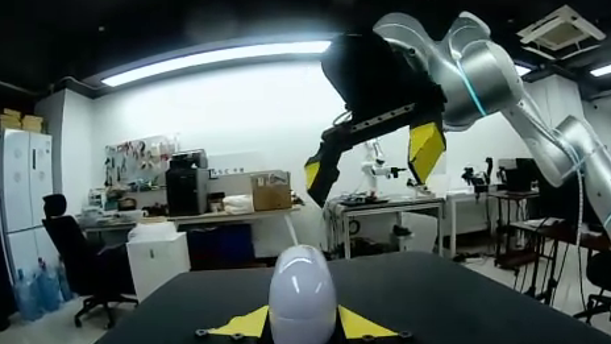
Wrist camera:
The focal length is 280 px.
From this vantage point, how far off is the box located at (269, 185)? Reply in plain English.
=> The distance between the lens and the box located at (269, 185) is 248.7 centimeters.
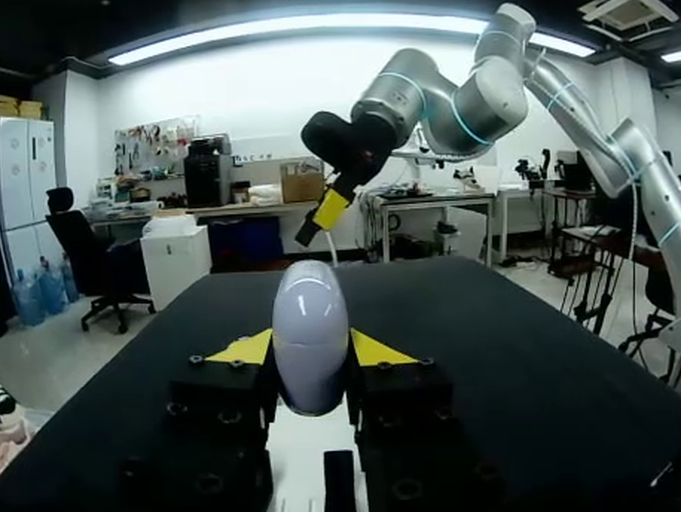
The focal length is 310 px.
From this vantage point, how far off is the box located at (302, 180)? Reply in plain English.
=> The distance between the lens and the box located at (302, 180) is 254.0 centimeters.
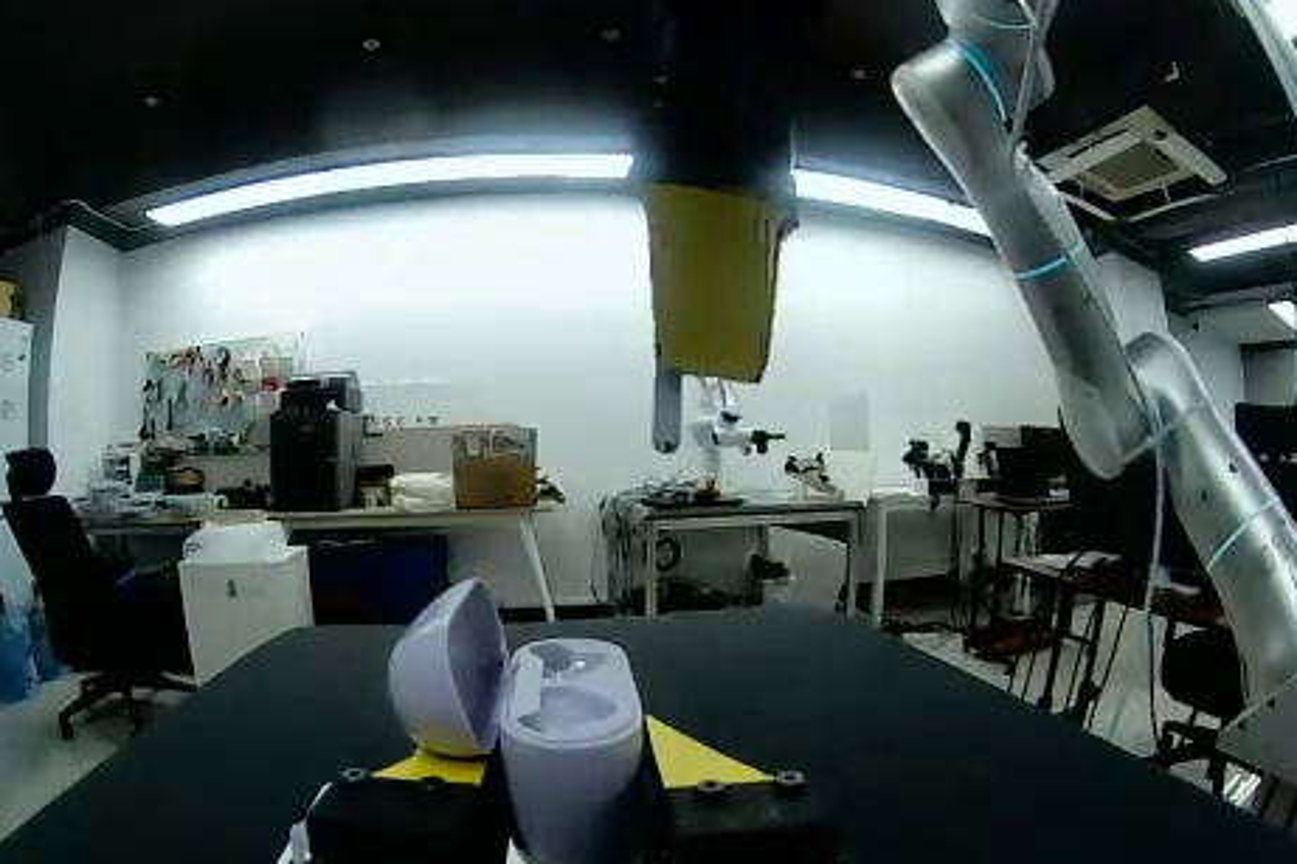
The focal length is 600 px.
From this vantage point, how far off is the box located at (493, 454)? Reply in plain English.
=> The distance between the lens and the box located at (493, 454) is 247.7 centimeters.
